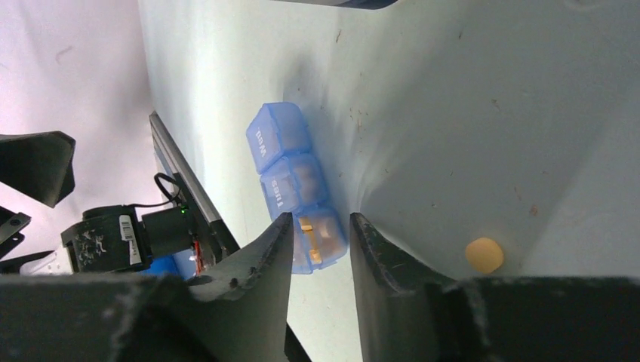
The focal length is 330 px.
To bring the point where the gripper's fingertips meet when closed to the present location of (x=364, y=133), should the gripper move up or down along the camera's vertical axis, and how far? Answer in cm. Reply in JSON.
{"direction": "up", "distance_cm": 3.8}

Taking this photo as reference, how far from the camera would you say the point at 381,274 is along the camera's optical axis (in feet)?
0.259

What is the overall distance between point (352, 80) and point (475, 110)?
0.186 ft

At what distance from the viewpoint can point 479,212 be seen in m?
0.102

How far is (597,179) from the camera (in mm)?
75

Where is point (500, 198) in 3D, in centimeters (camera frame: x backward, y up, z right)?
(-9.5, -0.5, 5.2)

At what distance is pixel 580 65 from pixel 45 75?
0.700 meters

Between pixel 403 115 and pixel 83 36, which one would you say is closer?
pixel 403 115

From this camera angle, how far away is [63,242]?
38.0cm

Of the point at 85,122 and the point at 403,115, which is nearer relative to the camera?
the point at 403,115

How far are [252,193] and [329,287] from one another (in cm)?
10.9

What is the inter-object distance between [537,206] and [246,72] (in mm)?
196

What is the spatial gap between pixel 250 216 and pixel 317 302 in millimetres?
105

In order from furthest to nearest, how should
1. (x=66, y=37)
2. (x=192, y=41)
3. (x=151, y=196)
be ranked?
(x=151, y=196), (x=66, y=37), (x=192, y=41)

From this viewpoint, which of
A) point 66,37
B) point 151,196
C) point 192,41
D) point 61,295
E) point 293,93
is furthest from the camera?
point 151,196

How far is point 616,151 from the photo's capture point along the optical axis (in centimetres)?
7.1

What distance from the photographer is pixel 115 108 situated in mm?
607

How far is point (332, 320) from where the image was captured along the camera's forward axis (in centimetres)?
19.8

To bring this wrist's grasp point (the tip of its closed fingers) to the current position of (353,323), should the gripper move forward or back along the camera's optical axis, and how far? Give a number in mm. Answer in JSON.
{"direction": "forward", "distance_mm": 30}

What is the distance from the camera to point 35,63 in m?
0.511

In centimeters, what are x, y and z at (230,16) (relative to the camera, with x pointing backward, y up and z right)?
(-22.7, 11.7, -6.5)

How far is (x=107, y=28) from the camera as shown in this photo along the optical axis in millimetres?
536

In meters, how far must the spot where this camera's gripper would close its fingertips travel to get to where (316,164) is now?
0.033

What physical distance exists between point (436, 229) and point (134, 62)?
25.47 inches

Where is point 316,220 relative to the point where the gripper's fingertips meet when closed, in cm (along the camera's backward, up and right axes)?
(-1.0, -0.2, -0.2)

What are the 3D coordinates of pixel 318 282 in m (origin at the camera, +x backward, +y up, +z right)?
(-0.203, -0.063, -0.002)

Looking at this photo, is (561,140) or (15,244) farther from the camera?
(15,244)
